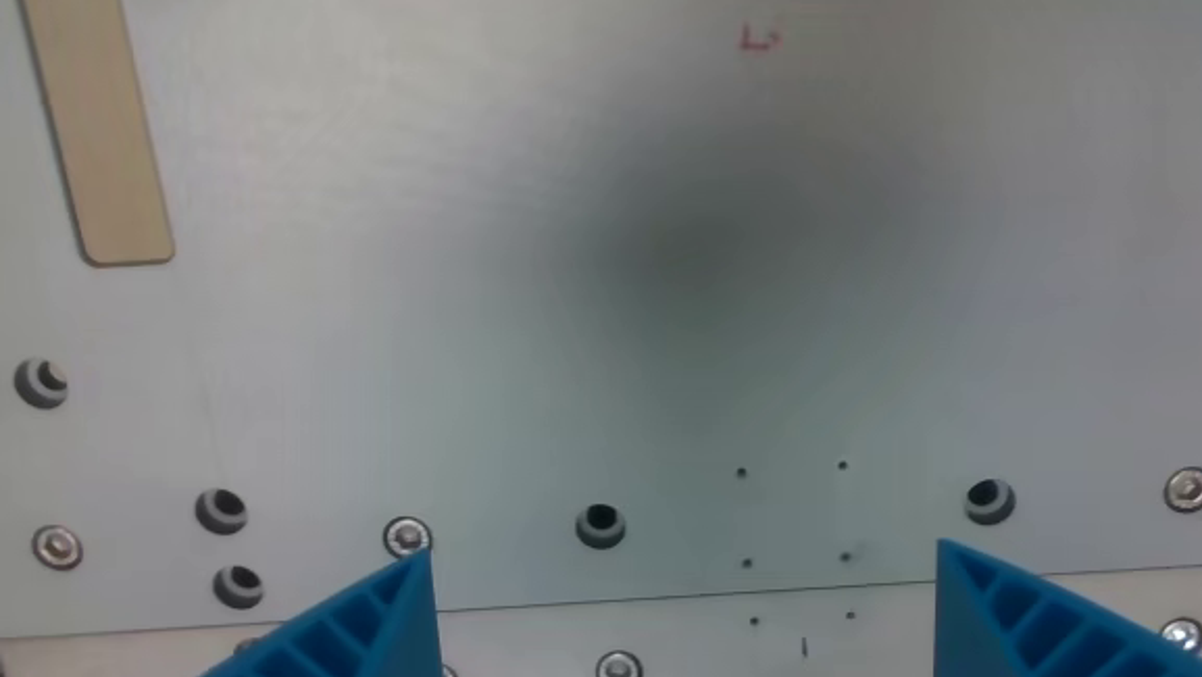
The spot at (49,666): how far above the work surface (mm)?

0

